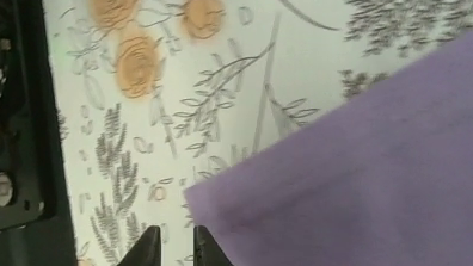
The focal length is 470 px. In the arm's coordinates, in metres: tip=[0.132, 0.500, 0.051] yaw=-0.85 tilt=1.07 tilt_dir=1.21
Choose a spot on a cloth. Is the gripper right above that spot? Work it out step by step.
Cloth: at (411, 204)
Spot straight below the gripper: (232, 223)
Gap right in the picture ≈ 0.061 m
Gap up in the picture ≈ 0.009 m
Picture right, in the arm's axes = (cos(yaw), sin(yaw)) = (cos(-0.85), sin(-0.85)) = (0.660, -0.751)
Picture up, in the arm's axes = (-sin(yaw), cos(yaw)) = (0.751, 0.660)
Move = gap right · picture right + gap up · picture up = 0.061 · (0.660, -0.751) + 0.009 · (0.751, 0.660) = (0.047, -0.040) m
New position = tip + move = (0.132, 0.500) + (0.047, -0.040) = (0.179, 0.460) m
Length of the move = √(0.047² + (-0.040)²) = 0.062 m
Lined up (within 0.02 m)? 0.062 ≥ 0.02, so no
